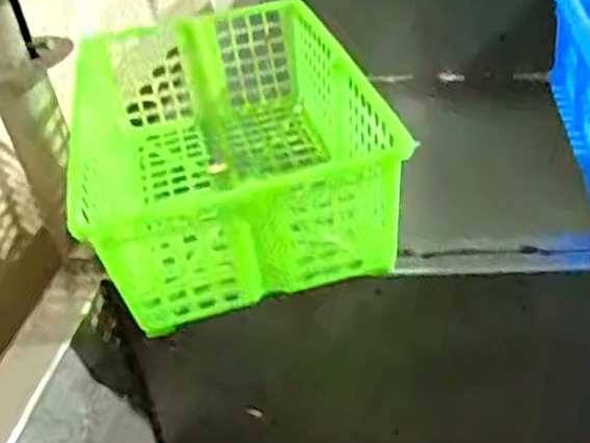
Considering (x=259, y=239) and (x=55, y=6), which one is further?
(x=55, y=6)

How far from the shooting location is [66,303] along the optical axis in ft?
1.776

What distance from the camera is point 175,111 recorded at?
745 millimetres

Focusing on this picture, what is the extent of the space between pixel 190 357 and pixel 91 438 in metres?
0.219

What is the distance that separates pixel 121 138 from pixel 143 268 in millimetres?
282

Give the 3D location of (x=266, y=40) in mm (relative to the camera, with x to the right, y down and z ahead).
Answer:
(-28, -178, 730)

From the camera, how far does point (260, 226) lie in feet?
1.521

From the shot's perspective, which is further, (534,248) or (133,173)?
(133,173)

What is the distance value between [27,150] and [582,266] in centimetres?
47.5

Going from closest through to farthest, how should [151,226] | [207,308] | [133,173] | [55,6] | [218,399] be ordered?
[151,226] < [207,308] < [133,173] < [218,399] < [55,6]

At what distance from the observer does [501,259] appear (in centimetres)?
51.0

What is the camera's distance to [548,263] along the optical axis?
1.648ft

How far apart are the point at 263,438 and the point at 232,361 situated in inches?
3.84

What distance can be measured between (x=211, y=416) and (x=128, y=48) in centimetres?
37.2

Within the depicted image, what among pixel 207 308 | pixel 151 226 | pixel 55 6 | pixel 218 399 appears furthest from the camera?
pixel 55 6

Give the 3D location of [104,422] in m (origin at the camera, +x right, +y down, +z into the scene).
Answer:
(-0.138, 0.145, 0.541)

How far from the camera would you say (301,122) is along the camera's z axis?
2.334ft

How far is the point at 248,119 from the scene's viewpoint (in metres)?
0.738

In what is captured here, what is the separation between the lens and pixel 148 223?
45.1cm

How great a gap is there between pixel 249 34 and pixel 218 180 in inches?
6.41

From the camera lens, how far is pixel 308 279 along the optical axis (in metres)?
0.503

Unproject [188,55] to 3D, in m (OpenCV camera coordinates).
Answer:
(-0.103, -0.161, 0.726)
